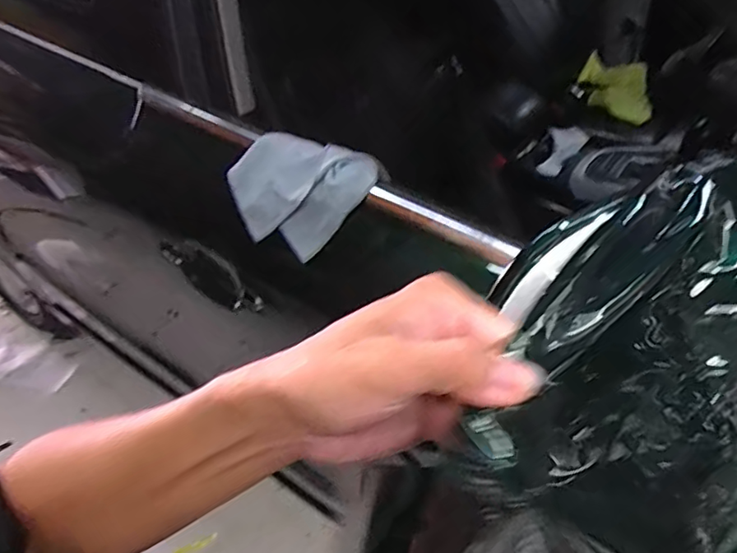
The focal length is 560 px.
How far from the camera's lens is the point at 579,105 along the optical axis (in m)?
1.467

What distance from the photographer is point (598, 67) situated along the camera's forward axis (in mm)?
1851

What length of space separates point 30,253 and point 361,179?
5.306 feet

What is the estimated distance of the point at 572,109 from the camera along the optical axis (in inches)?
57.83

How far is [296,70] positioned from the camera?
123.3 centimetres

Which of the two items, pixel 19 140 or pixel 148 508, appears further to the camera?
pixel 19 140

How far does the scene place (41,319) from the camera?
192.5 centimetres

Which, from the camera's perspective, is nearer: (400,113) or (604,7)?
(400,113)

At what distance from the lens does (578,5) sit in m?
1.840

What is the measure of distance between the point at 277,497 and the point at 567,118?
1228 mm

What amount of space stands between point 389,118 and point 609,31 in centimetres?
105.1

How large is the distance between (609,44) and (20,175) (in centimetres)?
197.4

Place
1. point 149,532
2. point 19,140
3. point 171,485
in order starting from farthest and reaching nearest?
point 19,140 > point 149,532 > point 171,485

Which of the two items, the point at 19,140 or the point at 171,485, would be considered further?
the point at 19,140

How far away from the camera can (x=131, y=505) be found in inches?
11.69

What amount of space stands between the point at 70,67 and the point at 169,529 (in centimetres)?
107.1

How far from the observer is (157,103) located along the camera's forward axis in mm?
810

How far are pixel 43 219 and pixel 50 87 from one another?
0.779 meters

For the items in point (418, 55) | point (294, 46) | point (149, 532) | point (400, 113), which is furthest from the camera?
point (418, 55)

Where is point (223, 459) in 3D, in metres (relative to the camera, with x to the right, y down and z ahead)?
(-0.069, 0.087, 0.271)

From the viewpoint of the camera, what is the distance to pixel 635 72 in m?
1.679

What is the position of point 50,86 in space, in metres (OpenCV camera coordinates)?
(-0.653, -0.391, 1.188)

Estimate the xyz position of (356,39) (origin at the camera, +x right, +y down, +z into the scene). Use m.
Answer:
(-0.026, -0.534, 1.277)
